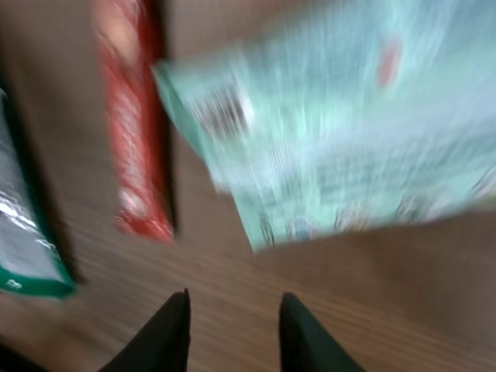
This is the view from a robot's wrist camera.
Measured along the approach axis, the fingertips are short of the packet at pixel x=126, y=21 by 8.0 centimetres.
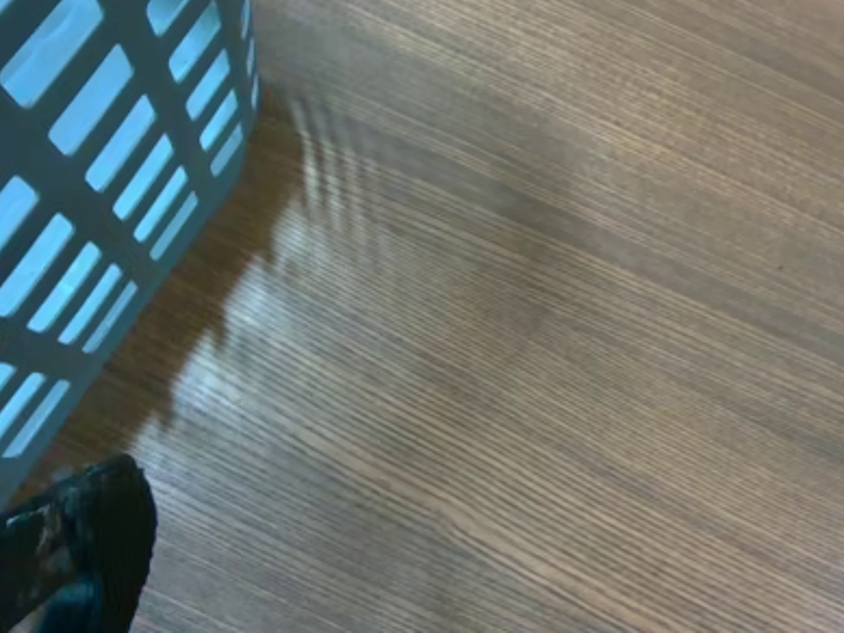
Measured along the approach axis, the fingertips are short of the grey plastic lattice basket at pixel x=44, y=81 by 7.3 centimetres.
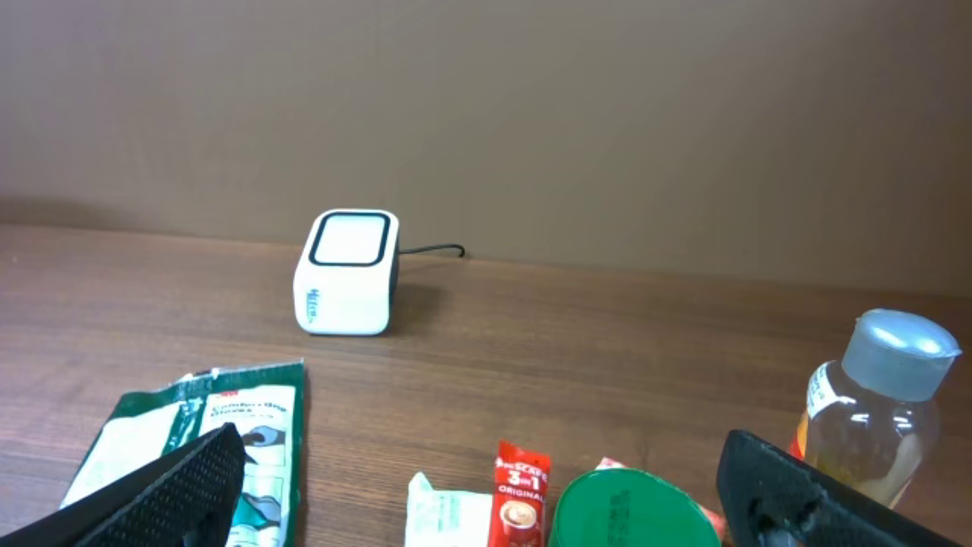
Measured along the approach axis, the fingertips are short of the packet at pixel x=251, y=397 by 21.4 centimetres.
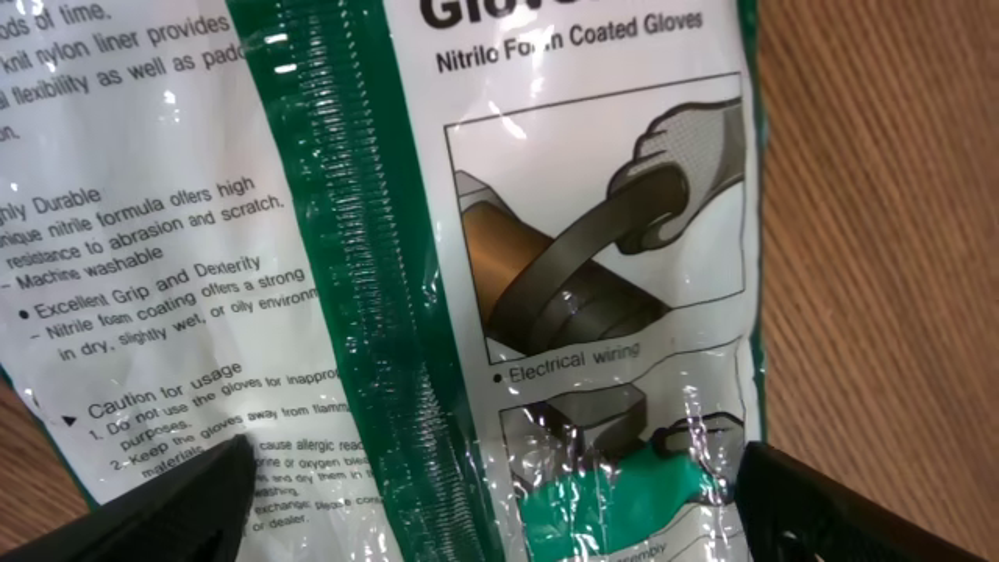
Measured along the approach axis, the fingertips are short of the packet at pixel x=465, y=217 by 0.6 centimetres.
